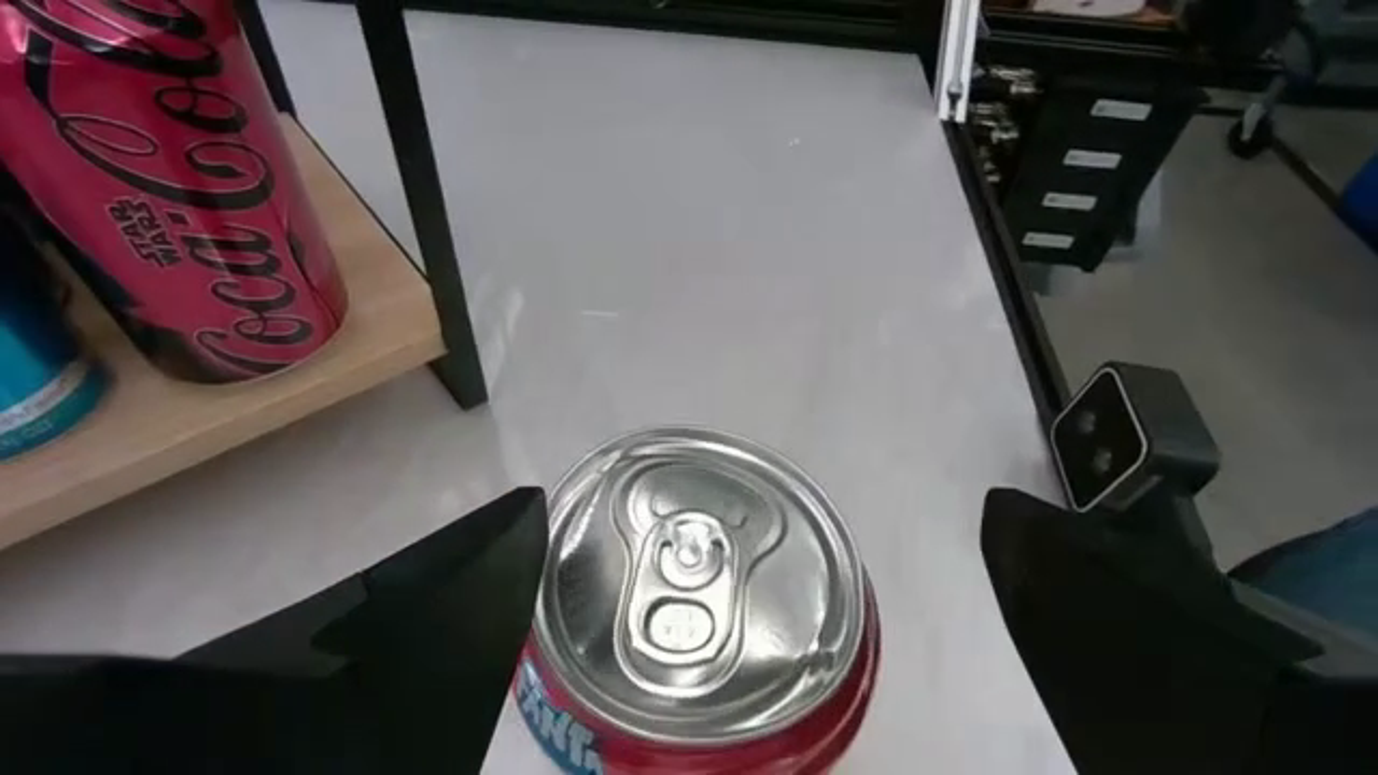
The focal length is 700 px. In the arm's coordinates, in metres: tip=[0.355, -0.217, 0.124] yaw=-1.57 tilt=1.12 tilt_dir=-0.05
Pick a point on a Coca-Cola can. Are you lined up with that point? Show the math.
Coca-Cola can: pixel (162, 181)
Where the gripper would land, going straight down: (686, 765)
Error right in the picture ≈ -0.144 m
Error up in the picture ≈ 0.096 m
Picture right, in the arm's axes = (cos(yaw), sin(yaw)) = (cos(-1.57), sin(-1.57)) = (0.001, -1.000)
Picture up, in the arm's axes = (-sin(yaw), cos(yaw)) = (1.000, 0.001)
Move = error right × picture right + error up × picture up = -0.144 × (0.001, -1.000) + 0.096 × (1.000, 0.001) = (0.096, 0.144) m
New position = tip + move = (0.355, -0.217) + (0.096, 0.144) = (0.451, -0.073) m
Length of the move = √(0.096² + 0.144²) = 0.173 m
Lined up (within 0.02 m)? 0.173 ≥ 0.02, so no
